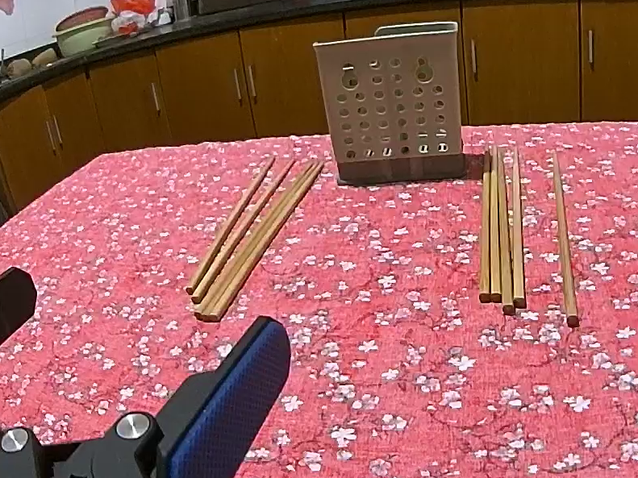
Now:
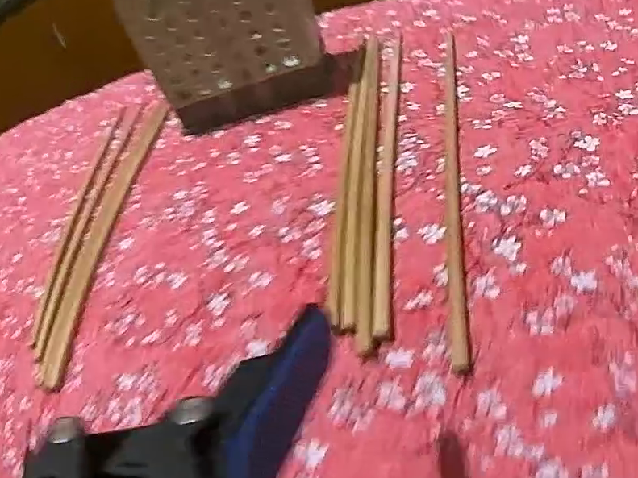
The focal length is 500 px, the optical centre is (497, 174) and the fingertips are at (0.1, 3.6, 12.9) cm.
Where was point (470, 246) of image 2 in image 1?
[575, 265]
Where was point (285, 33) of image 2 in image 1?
[444, 126]
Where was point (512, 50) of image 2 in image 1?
[600, 168]
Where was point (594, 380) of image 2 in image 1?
out of view
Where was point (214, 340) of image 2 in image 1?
[383, 300]
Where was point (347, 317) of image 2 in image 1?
[495, 289]
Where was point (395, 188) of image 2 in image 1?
[523, 233]
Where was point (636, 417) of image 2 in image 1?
out of view
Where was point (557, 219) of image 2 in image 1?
[632, 257]
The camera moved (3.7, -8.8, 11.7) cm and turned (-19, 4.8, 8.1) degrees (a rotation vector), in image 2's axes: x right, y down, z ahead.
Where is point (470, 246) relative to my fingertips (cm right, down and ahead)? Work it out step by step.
In image 1: (575, 265)
Lens distortion: small
Corrected for the turn = (575, 265) rotated by (19, -4.8, -8.1) degrees = (532, 89)
Shift in y = 89 - 246 = -157 px
Pixels from centre = 89 - 174 = -85 px
Depth = (focal length * move down - pixels from centre * move ahead) / shift = (500 * (-8.8) - (-85) * 11.7) / (-157) = (-4400 - (-994.5)) / (-157) = -3405.5 / (-157) = 21.7 cm
Right of the camera = (x - centre x) * depth / focal length = (470 - 497) * 21.7 / 500 = -1.2 cm
Down from the camera = (y - centre y) * depth / focal length = (246 - 174) * 21.7 / 500 = 3.1 cm
Offset = (right, down, depth) - fingertips = (-1.2, 3.1, 21.7) - (0.1, 3.6, 12.9) = (-1.3, -0.5, 8.8) cm
Between the fingers? no
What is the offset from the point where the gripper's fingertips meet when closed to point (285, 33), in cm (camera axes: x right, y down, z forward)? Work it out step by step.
In image 1: (444, 126)
Lens distortion: too large to triangulate
Depth ~ 30.1 cm
Right of the camera ~ -14.1 cm
Down from the camera ~ -9.4 cm
Offset = (right, down, depth) - fingertips = (-14.1, -9.4, 30.1) - (0.1, 3.6, 12.9) = (-14.2, -13.0, 17.2) cm
Between the fingers? no
